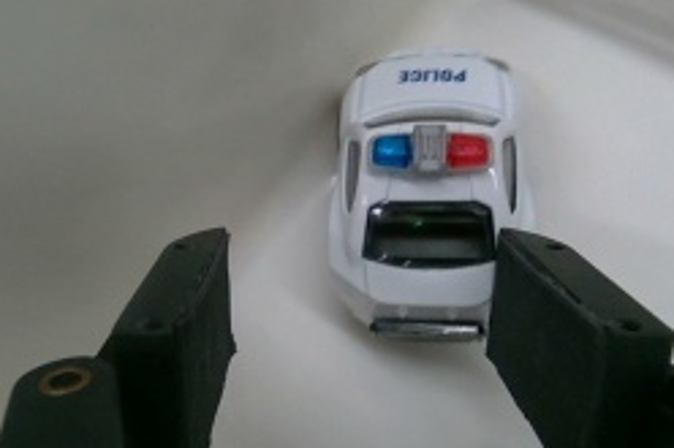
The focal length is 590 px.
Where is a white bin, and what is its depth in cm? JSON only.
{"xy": [66, 109], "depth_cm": 8.7}
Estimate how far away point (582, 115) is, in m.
0.14
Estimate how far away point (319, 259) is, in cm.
14.2
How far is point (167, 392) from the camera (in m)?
0.07
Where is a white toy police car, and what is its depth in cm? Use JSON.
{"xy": [430, 191], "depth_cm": 11.3}
